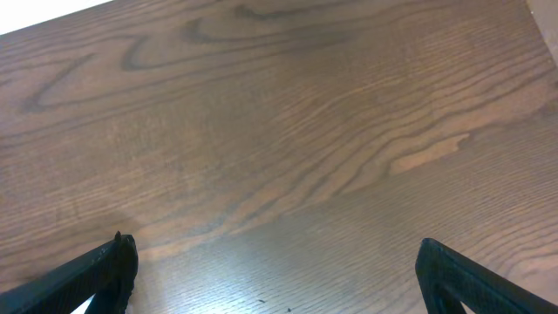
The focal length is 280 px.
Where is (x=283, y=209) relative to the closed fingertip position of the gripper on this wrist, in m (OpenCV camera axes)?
(0.010, 0.034, 0.266)

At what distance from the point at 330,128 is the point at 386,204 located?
122 mm

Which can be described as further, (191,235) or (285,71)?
(285,71)

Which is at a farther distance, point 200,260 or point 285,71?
point 285,71

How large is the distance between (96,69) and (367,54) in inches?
14.36

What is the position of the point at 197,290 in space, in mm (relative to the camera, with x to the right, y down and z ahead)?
(-98, 167, 349)

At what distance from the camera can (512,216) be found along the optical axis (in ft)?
1.204

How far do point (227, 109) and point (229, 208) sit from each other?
12.9cm

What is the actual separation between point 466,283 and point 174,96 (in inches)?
14.54

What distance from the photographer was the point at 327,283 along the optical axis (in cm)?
35.3

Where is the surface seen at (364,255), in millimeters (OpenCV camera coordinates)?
(111, 127, 358)

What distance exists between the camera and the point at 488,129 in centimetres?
37.8

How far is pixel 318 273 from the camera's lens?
35.4 centimetres

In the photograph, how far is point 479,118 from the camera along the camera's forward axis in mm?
379

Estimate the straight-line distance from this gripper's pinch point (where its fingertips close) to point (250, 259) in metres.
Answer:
0.278

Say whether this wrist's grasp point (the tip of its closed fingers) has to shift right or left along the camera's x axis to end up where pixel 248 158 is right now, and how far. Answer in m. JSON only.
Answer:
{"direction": "left", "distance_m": 0.035}

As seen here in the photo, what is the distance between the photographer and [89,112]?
0.368 meters

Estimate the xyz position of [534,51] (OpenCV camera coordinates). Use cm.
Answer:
(35.9, -14.6, 39.0)

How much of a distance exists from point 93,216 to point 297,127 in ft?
0.931

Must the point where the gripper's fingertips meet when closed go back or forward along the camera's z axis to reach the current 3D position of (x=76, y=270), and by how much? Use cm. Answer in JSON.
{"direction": "back", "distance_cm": 2.6}

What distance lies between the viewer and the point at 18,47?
373mm

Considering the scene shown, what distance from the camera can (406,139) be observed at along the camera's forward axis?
1.225 ft

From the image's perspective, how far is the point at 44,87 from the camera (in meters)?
0.369

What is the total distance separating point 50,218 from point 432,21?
1.873 ft
